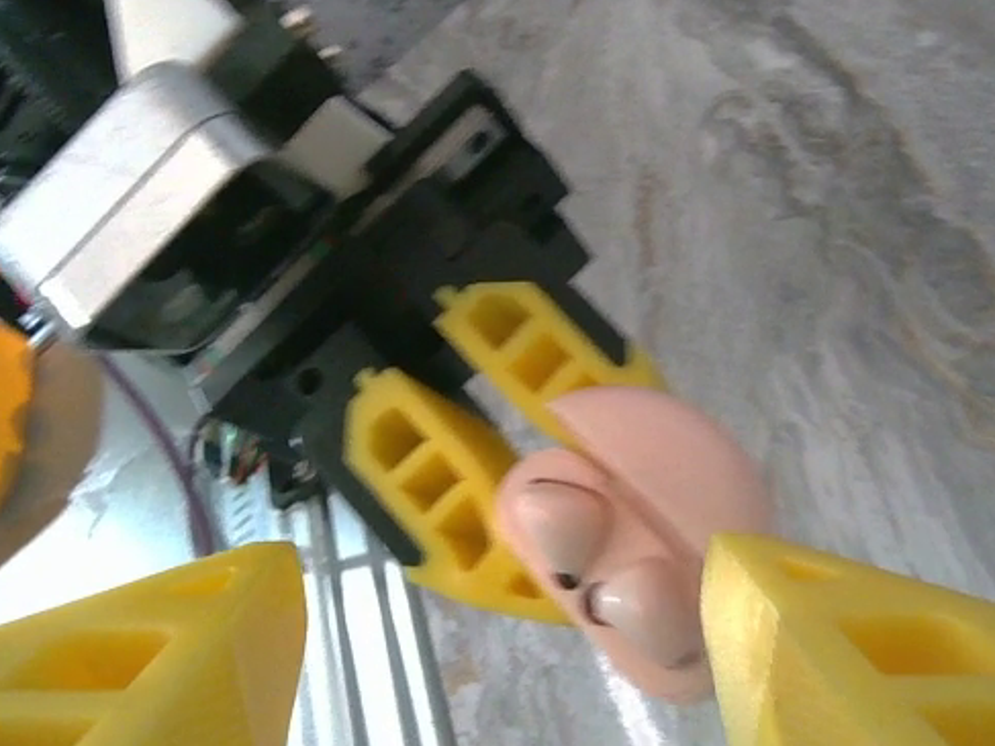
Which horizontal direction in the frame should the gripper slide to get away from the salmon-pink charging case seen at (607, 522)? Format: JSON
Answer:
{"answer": "left"}
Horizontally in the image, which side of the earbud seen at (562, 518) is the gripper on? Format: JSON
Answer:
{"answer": "left"}
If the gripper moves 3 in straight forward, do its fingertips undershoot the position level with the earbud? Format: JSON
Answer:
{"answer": false}
